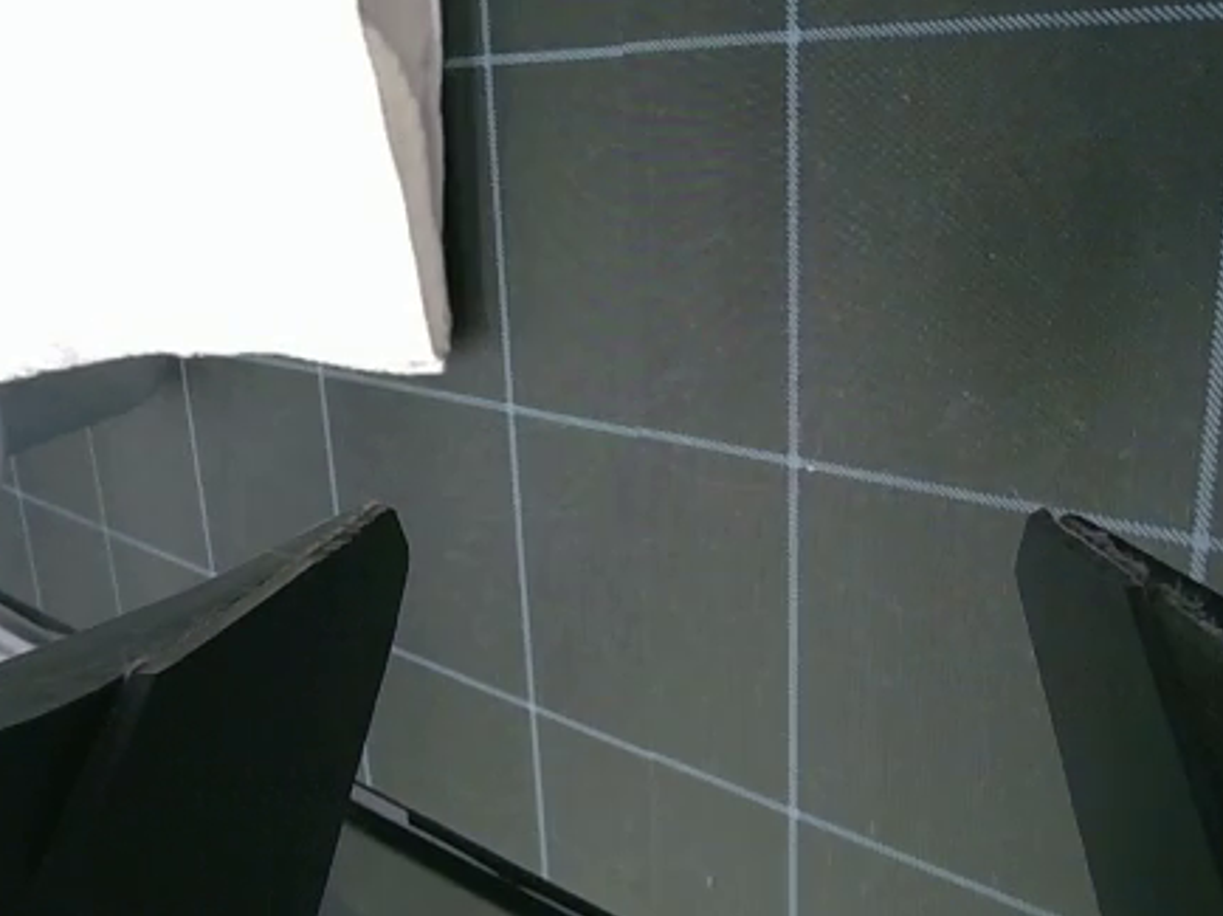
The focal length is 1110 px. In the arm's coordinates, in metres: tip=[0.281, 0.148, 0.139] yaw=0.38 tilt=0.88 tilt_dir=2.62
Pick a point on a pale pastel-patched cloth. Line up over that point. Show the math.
Pale pastel-patched cloth: pixel (133, 80)
Where the gripper would land: (1057, 383)
Error right in the image ≈ -0.254 m
Error up in the image ≈ 0.070 m
Image right, in the arm's axes = (cos(yaw), sin(yaw)) = (cos(0.38), sin(0.38)) = (0.929, 0.371)
Image up, in the arm's axes = (-sin(yaw), cos(yaw)) = (-0.371, 0.929)
Move = error right · image right + error up · image up = -0.254 · (0.929, 0.371) + 0.070 · (-0.371, 0.929) = (-0.262, -0.029) m
Target = tip + move = (0.281, 0.148) + (-0.262, -0.029) = (0.019, 0.119) m
Distance to move = √((-0.262)² + (-0.029)²) = 0.264 m
Lined up to begin with (within 0.02 m)? 0.264 ≥ 0.02, so no
